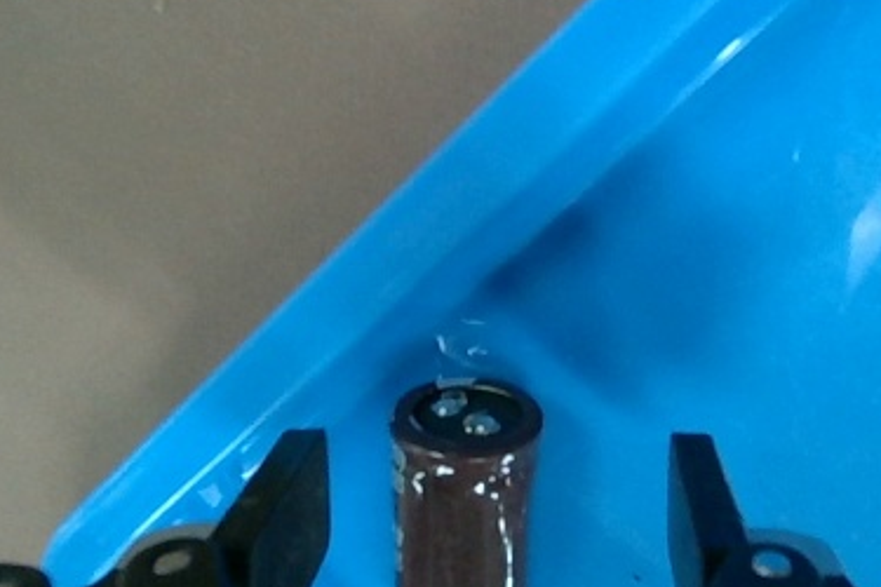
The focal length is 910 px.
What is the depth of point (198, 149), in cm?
19.0
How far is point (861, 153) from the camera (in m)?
0.163
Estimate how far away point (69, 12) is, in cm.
18.9
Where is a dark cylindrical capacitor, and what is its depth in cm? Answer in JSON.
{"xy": [463, 433], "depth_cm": 16.4}
